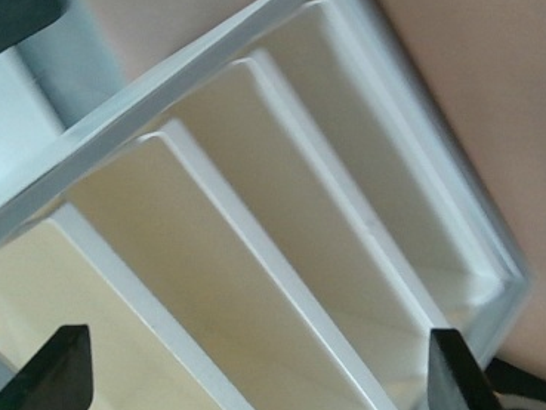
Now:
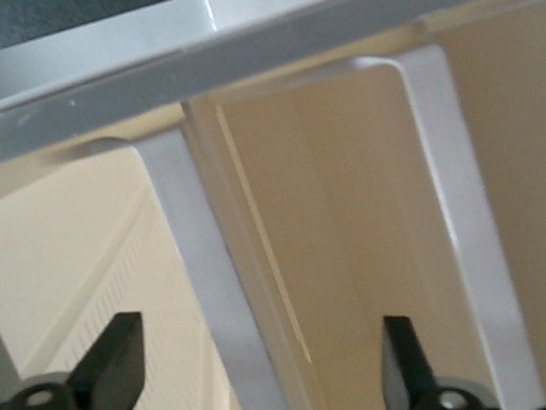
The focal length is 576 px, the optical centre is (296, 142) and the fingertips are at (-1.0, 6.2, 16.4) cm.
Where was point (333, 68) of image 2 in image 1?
[128, 146]
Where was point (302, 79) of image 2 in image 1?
[114, 156]
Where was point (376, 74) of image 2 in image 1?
[151, 142]
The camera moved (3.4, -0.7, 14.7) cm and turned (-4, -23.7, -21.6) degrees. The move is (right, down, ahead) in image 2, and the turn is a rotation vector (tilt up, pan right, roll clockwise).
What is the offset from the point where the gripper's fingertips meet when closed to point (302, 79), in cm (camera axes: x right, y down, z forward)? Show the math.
Same point in image 1: (114, 156)
Lens distortion: small
Corrected for the turn = (114, 156) rotated by (4, 23.7, 21.6) degrees = (367, 95)
Shift in x = 367 - 302 = 65 px
Pixels from centre = 367 - 296 = 71 px
Depth = (focal length * move right - pixels from centre * move ahead) / shift = (576 * 3.4 - 71 * 14.7) / 65 = (1958.4 - 1043.7) / 65 = 914.7 / 65 = 14.1 cm
Right of the camera = (x - centre x) * depth / focal length = (302 - 296) * 14.1 / 576 = 0.1 cm
Down from the camera = (y - centre y) * depth / focal length = (79 - 142) * 14.1 / 576 = -1.5 cm
From the fingertips = (right, down, depth) - fingertips = (0.1, -1.5, 14.1) - (-1.0, 6.2, 16.4) = (1.1, -7.7, -2.3) cm
If I closed now, would that point be between the fingertips? no
